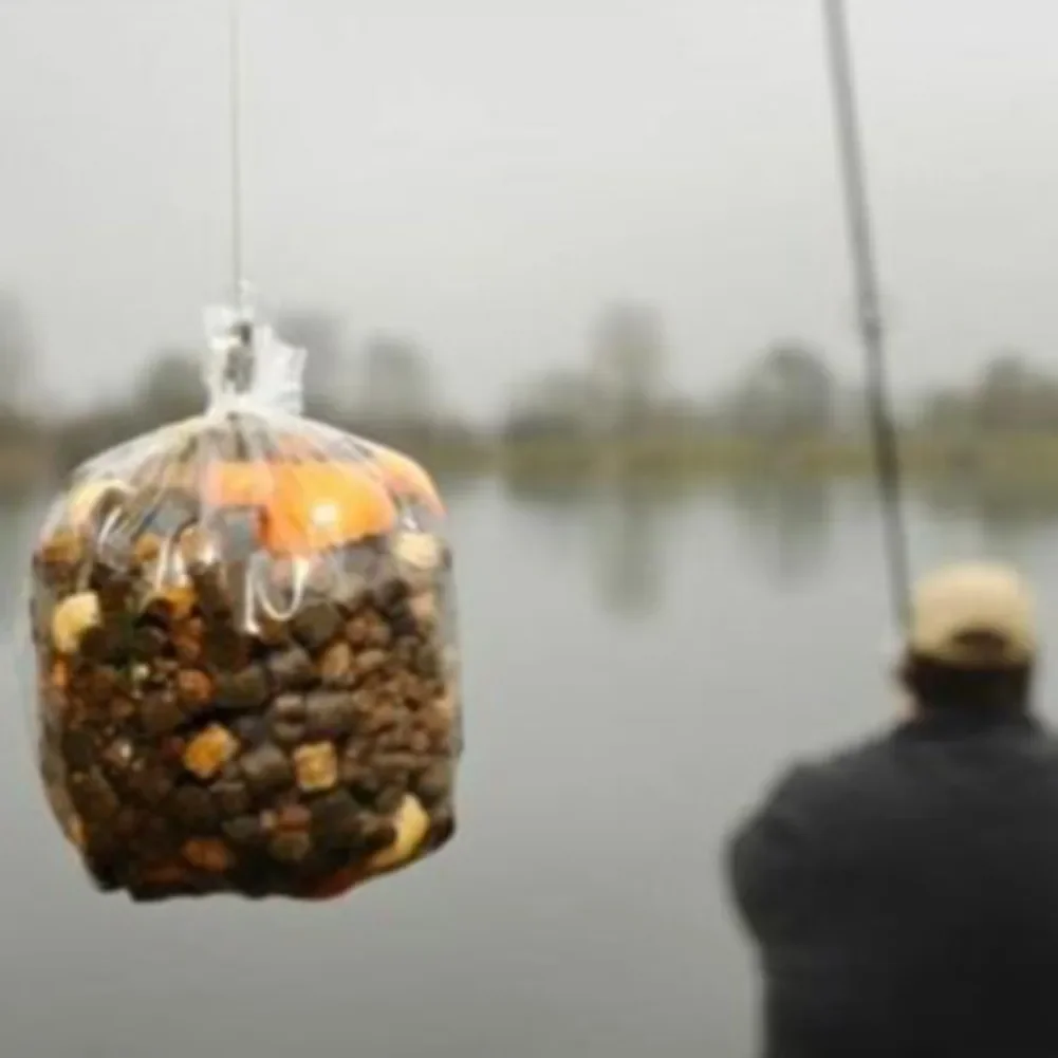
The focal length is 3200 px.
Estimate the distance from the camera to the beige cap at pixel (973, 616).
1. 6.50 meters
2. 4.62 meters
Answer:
2. 4.62 meters
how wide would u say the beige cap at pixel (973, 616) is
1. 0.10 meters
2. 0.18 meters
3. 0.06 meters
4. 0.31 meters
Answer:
2. 0.18 meters
